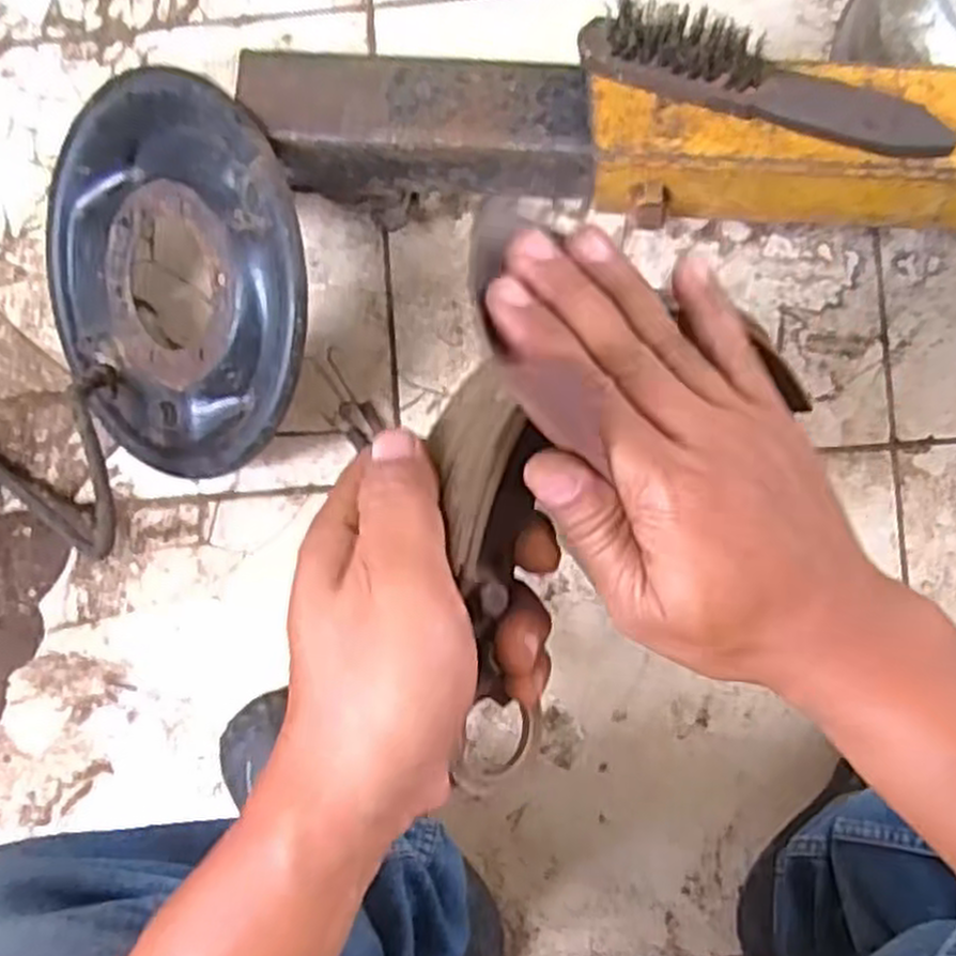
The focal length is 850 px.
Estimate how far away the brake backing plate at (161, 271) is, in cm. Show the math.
Edge pixels: (182, 69), (182, 479)
Actual size ~ 30.0 cm
Apparent size = 479 - 69 = 410 px
Depth = focal length * actual size / apparent size = 850 * 30.0 / 410 = 62.2 cm
